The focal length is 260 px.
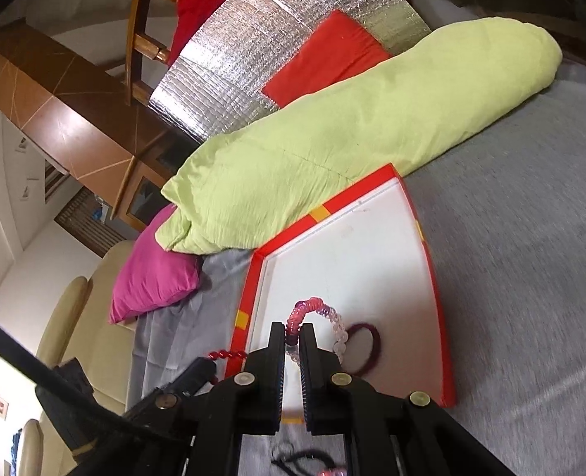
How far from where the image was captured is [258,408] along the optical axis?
0.068 metres

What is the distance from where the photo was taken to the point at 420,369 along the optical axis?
5.83 inches

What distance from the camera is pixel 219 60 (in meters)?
0.729

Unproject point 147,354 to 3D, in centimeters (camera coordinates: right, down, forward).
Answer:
(-41.7, 32.4, 58.2)

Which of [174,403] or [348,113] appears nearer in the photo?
[174,403]

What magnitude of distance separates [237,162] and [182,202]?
16.9 centimetres

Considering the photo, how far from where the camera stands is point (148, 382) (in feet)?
1.737

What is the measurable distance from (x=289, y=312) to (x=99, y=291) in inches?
37.45

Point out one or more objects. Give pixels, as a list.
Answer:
- pink-and-clear bracelet (327,314)

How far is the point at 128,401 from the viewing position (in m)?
0.517

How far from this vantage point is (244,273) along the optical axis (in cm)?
50.5

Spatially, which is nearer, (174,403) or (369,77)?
(174,403)

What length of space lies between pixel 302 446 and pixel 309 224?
0.286 m

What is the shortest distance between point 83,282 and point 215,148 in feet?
2.723

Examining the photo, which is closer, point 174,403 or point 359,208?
point 174,403

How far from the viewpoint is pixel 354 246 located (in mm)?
287

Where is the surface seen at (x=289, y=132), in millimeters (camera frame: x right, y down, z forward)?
(-5, -158, 355)

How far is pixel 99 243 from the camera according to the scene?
11.902ft
